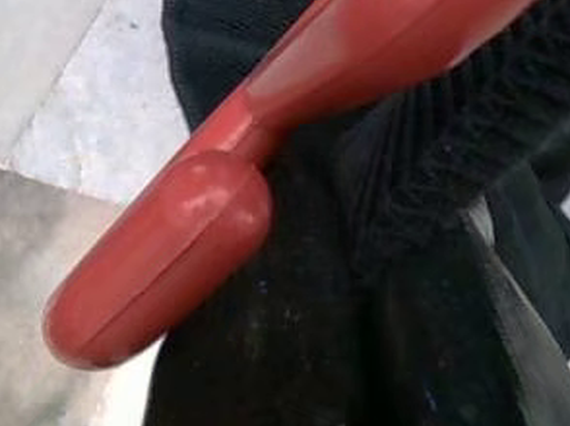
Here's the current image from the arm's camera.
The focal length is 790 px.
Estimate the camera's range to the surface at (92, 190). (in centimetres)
about 82.1cm
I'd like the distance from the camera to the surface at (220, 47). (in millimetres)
about 130mm
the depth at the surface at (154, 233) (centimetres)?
about 6.2cm
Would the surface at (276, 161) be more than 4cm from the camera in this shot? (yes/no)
yes
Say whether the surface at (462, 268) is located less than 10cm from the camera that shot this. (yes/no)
yes
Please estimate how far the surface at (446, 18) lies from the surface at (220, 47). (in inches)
about 2.9in
